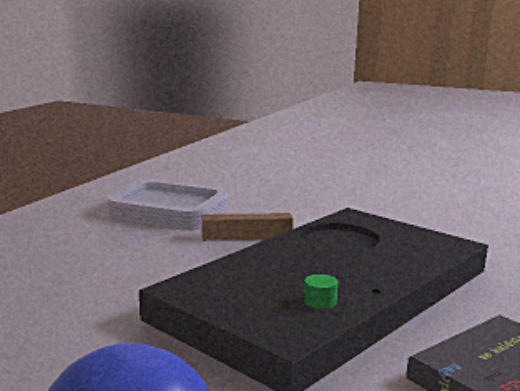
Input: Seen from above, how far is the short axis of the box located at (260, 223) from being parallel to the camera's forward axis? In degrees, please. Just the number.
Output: 5
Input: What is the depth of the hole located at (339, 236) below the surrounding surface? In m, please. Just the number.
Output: 0.005
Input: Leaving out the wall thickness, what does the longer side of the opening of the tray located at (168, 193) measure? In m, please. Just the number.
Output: 0.075
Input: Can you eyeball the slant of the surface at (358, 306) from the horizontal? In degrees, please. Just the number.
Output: 0
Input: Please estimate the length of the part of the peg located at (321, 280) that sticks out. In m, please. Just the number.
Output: 0.013
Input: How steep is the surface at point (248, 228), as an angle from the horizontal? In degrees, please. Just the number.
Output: 89
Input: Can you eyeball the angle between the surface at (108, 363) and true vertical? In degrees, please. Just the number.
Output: 81
